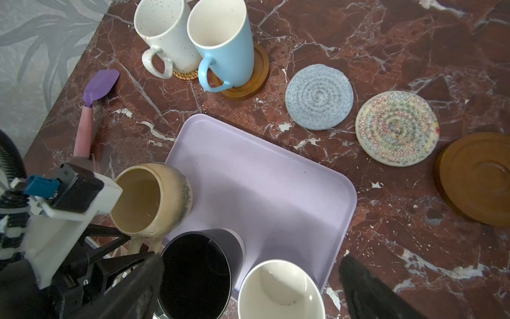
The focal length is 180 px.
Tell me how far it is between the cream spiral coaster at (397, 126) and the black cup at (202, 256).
Between the cream spiral coaster at (397, 126) and the black cup at (202, 256), the distance is 34.1 cm.

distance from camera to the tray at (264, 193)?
In camera coordinates, the tray at (264, 193) has a depth of 29.0 cm.

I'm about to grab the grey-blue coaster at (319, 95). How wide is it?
From the image, the width of the grey-blue coaster at (319, 95) is estimated at 10.7 cm.

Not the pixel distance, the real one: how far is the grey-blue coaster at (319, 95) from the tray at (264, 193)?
Measured in 3D, the distance from the grey-blue coaster at (319, 95) to the tray at (264, 193) is 17.4 cm.

